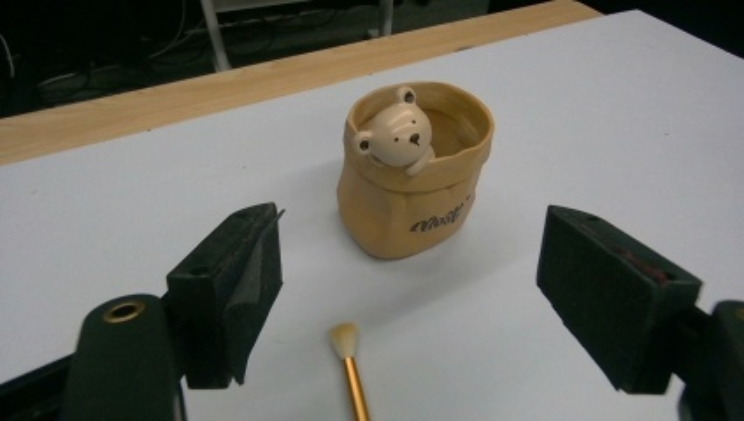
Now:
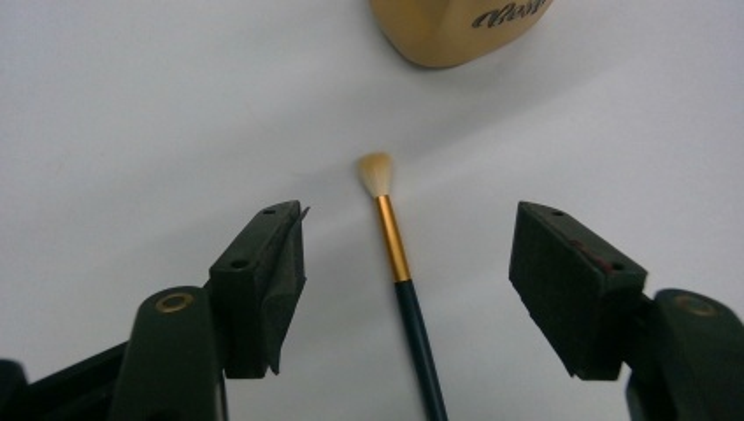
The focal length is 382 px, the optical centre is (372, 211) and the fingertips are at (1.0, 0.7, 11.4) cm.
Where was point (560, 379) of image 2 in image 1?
out of view
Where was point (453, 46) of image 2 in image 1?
[400, 244]
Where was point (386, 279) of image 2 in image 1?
out of view
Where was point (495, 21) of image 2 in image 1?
[426, 228]
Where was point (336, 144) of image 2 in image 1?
[312, 317]
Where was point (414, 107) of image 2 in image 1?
[374, 288]
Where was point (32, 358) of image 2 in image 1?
out of view
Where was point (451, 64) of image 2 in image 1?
[401, 256]
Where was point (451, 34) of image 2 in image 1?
[397, 236]
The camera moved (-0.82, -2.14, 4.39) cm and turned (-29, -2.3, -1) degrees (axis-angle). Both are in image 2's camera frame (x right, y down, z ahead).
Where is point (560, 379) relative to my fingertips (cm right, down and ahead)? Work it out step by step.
In image 1: out of view, so can't triangulate
Depth ≈ 14.9 cm
Right of the camera ≈ 7.4 cm
Down from the camera ≈ 6.7 cm
From the fingertips = (right, down, depth) - fingertips = (7.4, 6.7, 14.9) - (1.0, 0.7, 11.4) = (6.4, 6.0, 3.5) cm
Between the fingers? no
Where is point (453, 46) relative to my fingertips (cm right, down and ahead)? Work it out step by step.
In image 1: (400, 244)
Lens distortion: small
With the camera's turn undone = (400, 244) rotated by (29, 2.3, 1) degrees = (420, 41)
Parallax in x = 420 - 453 = -33 px
Pixels from centre = 420 - 372 = 48 px
Depth = (focal length × move right - pixels from centre × move ahead) / parallax = (382 × (-0.82) - 48 × 4.39) / (-33) = (-313.24 - 210.72) / (-33) = -523.96 / (-33) = 15.9 cm
Right of the camera = (x - centre x) × depth / focal length = (453 - 372) × 15.9 / 382 = 3.4 cm
Down from the camera = (y - centre y) × depth / focal length = (46 - 211) × 15.9 / 382 = -6.9 cm
From the fingertips = (right, down, depth) - fingertips = (3.4, -6.9, 15.9) - (1.0, 0.7, 11.4) = (2.4, -7.6, 4.5) cm
Between the fingers? no
